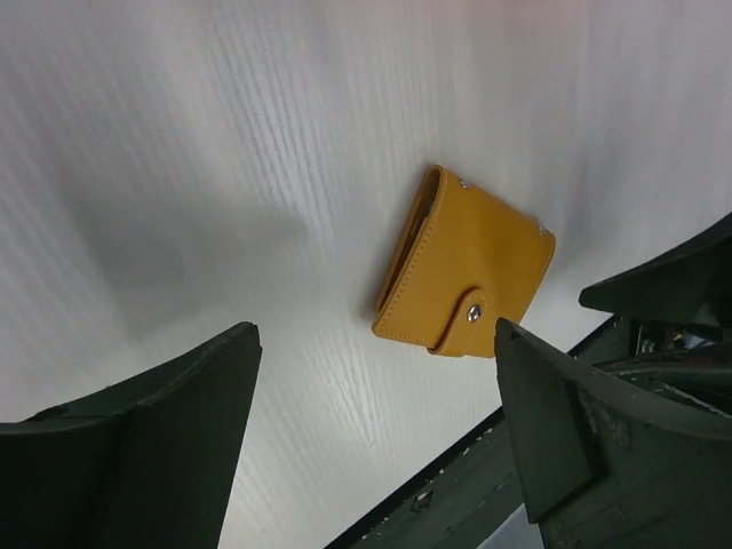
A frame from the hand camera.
With respect to the fingers, the orange leather is located on the right.
The approach depth from the fingertips to the orange leather is about 2.5 inches.
